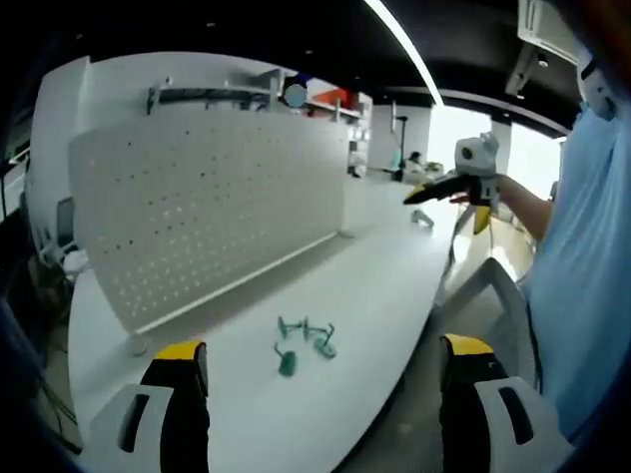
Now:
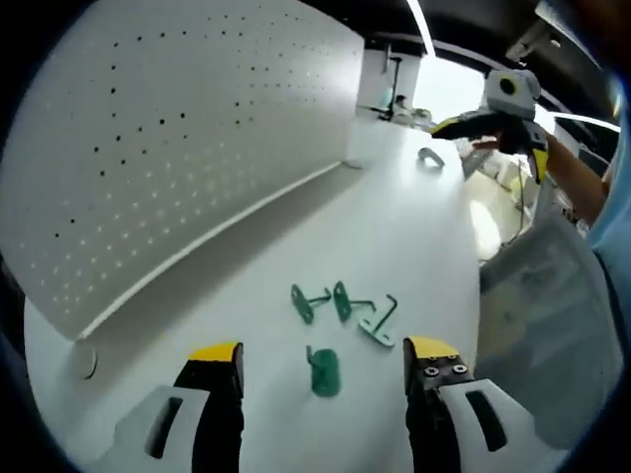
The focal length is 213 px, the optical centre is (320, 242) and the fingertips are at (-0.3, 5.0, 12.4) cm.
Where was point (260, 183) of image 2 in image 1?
[268, 251]
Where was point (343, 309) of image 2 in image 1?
[306, 333]
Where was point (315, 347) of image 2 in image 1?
[284, 349]
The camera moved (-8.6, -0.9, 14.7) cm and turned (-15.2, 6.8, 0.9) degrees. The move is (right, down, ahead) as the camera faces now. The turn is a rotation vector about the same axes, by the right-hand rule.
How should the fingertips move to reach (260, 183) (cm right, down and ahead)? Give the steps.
Same point in image 1: (268, 251)
Lens distortion: too large to triangulate
Depth ≈ 32.7 cm
Right of the camera ≈ -9.8 cm
Down from the camera ≈ -9.7 cm
Offset = (right, down, depth) - fingertips = (-9.8, -9.7, 32.7) - (-0.3, 5.0, 12.4) = (-9.5, -14.7, 20.3) cm
Between the fingers? no
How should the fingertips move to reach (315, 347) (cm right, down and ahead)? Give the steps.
Same point in image 1: (284, 349)
Lens distortion: too large to triangulate
Depth ≈ 18.1 cm
Right of the camera ≈ -0.5 cm
Down from the camera ≈ 9.8 cm
Offset = (right, down, depth) - fingertips = (-0.5, 9.8, 18.1) - (-0.3, 5.0, 12.4) = (-0.2, 4.8, 5.7) cm
Between the fingers? no
